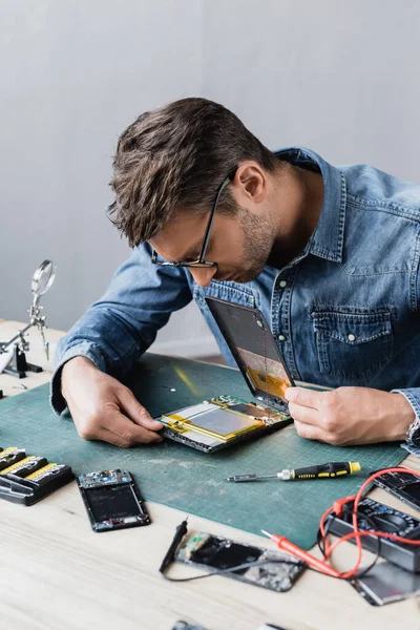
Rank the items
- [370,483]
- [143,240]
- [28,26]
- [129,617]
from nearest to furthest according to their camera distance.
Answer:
[129,617]
[370,483]
[143,240]
[28,26]

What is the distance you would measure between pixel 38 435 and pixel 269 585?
0.61m

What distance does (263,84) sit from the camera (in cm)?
299

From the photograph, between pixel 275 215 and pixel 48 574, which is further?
pixel 275 215

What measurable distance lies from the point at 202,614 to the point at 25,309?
2.23 m

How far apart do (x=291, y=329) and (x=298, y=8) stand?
1936 millimetres

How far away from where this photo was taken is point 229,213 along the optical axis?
127 centimetres

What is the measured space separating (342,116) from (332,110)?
53mm

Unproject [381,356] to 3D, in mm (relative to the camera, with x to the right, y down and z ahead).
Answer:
(389, 94, 1506)

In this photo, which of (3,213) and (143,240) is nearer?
(143,240)

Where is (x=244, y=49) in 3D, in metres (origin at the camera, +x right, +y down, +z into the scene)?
(0.15, -1.17, 2.93)

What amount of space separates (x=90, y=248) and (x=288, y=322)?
1609mm

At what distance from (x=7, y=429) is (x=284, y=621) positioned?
0.72 meters

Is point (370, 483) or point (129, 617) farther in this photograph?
point (370, 483)

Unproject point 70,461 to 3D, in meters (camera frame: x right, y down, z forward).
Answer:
(-0.24, 0.25, 1.15)

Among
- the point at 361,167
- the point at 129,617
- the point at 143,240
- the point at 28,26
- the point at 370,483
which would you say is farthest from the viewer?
the point at 28,26

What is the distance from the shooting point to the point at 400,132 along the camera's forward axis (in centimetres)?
298

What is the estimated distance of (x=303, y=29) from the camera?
291cm

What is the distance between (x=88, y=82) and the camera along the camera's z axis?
107 inches

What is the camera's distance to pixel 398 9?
111 inches

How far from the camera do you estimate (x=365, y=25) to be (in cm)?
286

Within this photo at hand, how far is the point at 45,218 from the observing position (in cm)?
278

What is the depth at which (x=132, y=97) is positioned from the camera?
281cm
